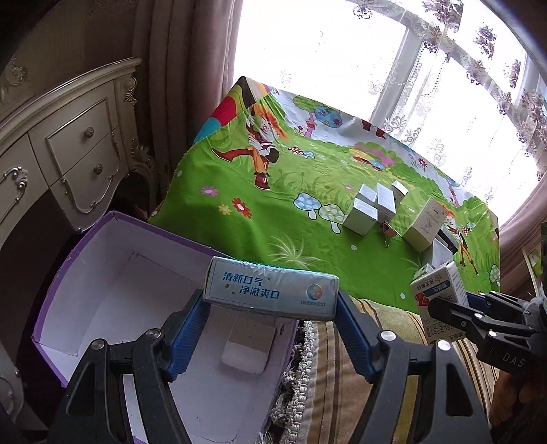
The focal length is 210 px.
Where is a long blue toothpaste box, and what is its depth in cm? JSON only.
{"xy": [270, 290], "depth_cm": 10.4}
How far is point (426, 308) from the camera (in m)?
0.14
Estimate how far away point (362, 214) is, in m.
0.30
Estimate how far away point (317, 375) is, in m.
0.14
